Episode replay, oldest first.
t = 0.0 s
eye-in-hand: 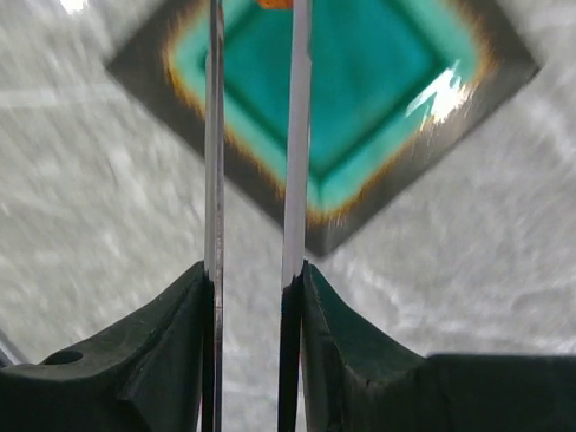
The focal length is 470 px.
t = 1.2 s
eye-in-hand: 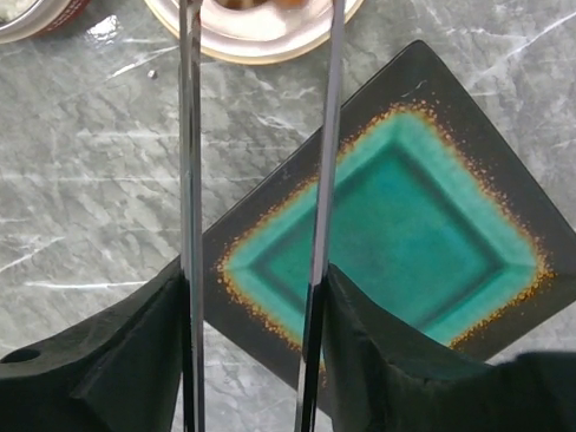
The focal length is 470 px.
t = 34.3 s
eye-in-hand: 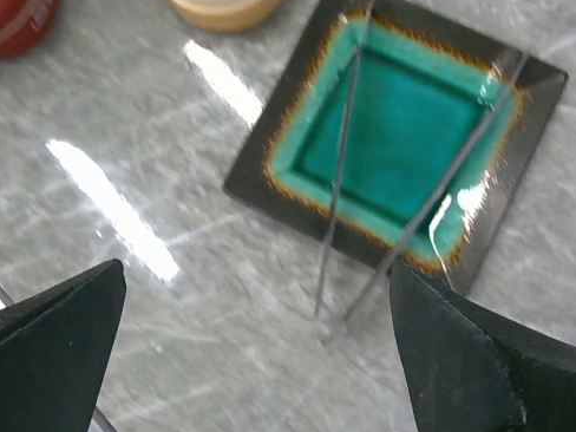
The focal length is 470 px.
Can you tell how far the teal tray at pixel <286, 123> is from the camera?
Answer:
37.8 cm
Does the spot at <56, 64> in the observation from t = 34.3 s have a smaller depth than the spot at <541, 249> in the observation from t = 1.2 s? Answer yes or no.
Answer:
No
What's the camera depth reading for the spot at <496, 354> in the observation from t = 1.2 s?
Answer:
34.3 cm
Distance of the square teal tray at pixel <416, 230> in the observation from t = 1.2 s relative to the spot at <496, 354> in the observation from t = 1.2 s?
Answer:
12.4 cm
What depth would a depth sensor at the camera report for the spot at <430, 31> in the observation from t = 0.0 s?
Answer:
30.5 cm
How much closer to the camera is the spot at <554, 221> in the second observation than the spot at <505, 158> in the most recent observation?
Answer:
8.0 cm
